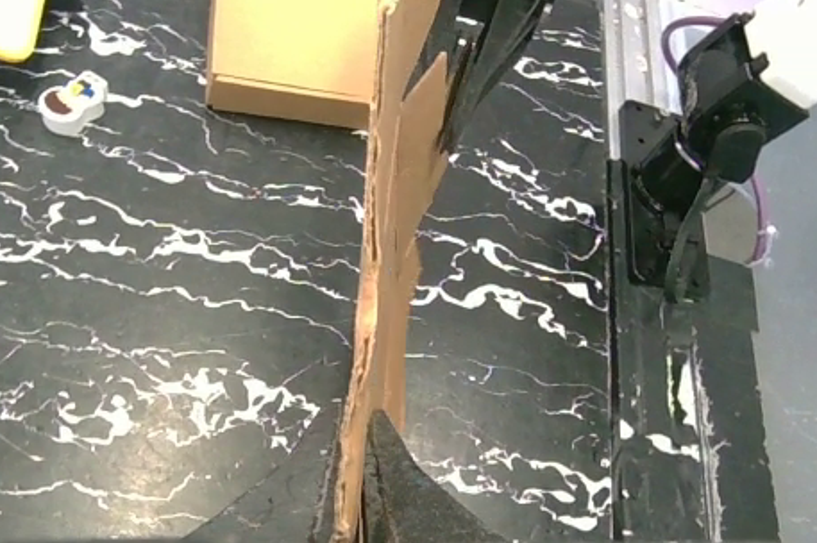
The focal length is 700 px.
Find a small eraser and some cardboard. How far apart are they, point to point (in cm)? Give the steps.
Small eraser: at (68, 108), depth ≈ 47.8 cm
Cardboard: at (292, 54), depth ≈ 52.7 cm
Gap across the image ≈ 15.9 cm
Depth gap = 52.7 − 47.8 = 4.9 cm
Straight-line distance = √(gap across the image² + depth gap²) = √(15.9² + 4.9²) = 16.6 cm
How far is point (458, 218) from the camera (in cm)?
53.5
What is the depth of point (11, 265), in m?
0.43
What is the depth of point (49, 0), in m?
0.54
